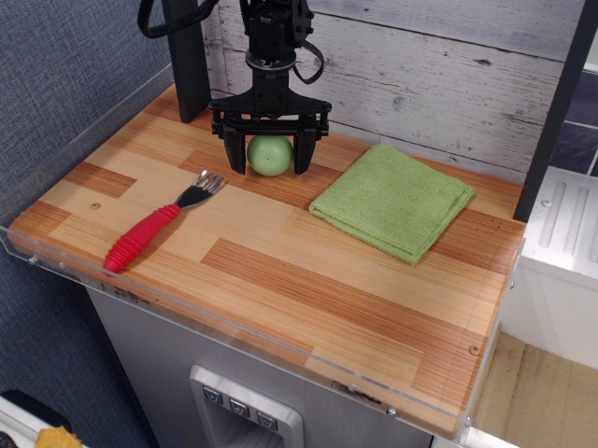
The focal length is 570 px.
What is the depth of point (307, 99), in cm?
48.6
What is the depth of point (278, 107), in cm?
46.6
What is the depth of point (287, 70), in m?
0.437
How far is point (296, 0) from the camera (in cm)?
39.8
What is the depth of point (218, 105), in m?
0.472
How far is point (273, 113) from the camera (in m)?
0.468
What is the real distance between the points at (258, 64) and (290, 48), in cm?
2.8
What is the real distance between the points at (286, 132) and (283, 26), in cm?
10.0
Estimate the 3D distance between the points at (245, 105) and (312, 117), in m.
0.058
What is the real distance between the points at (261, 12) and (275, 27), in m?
0.019
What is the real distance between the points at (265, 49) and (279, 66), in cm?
1.6
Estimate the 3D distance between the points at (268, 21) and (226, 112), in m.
0.097
